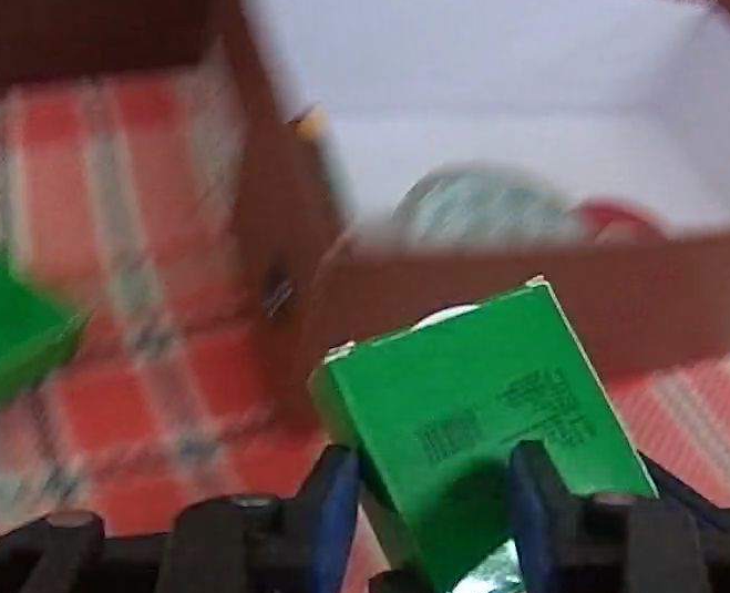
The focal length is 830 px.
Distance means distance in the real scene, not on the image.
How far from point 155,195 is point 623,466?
10.90 inches

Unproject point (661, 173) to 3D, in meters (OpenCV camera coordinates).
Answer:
(0.174, -0.072, 0.462)

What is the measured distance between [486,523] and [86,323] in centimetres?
20.9

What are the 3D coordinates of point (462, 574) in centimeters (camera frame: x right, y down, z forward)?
(1.6, 4.8, 13.7)

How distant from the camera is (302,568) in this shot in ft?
0.32

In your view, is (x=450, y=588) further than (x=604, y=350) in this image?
No

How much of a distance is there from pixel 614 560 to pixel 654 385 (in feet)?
0.91

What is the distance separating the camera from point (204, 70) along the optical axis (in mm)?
450

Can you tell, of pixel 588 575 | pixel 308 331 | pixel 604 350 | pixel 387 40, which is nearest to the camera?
pixel 588 575

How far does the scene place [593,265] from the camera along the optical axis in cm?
26.1

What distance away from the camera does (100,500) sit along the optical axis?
27.1 centimetres

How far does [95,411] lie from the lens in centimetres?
29.5

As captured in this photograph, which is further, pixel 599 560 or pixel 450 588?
pixel 450 588

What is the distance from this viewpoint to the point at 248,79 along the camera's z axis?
0.30 metres

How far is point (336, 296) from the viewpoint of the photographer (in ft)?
0.79

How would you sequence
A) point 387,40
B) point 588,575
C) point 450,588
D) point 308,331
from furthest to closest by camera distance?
point 387,40 → point 308,331 → point 450,588 → point 588,575

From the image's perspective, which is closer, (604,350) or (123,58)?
(604,350)

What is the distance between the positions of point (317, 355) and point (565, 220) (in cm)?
14.3

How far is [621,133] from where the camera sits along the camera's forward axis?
47.9 cm

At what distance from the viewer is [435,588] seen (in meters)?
0.14

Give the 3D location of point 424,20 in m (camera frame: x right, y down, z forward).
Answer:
(0.028, -0.136, 0.391)

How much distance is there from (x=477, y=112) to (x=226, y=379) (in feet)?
0.74

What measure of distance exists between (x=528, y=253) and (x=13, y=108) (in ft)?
0.94
